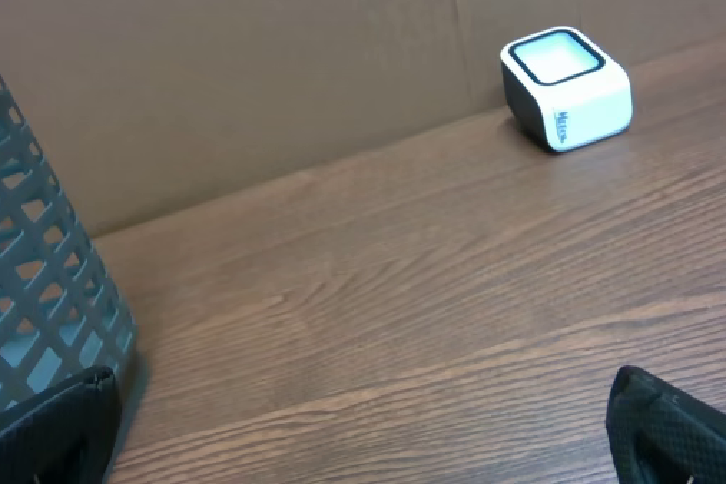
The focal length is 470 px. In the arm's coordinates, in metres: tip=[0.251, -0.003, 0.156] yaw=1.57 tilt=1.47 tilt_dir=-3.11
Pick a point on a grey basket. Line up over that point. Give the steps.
Grey basket: at (15, 314)
Going straight down, the gripper lands: below the image
Gap right in the image ~ -0.206 m
Gap up in the image ~ 0.124 m
Image right, in the arm's axes = (cos(yaw), sin(yaw)) = (cos(1.57), sin(1.57)) = (0.001, 1.000)
Image up, in the arm's axes = (-sin(yaw), cos(yaw)) = (-1.000, 0.001)
Move = gap right * image right + gap up * image up = -0.206 * (0.001, 1.000) + 0.124 * (-1.000, 0.001) = (-0.124, -0.206) m
Target = tip + move = (0.251, -0.003) + (-0.124, -0.206) = (0.127, -0.209) m
Length of the move = sqrt((-0.124)**2 + (-0.206)**2) = 0.240 m
Already lined up (within 0.02 m)? 0.240 >= 0.02, so no
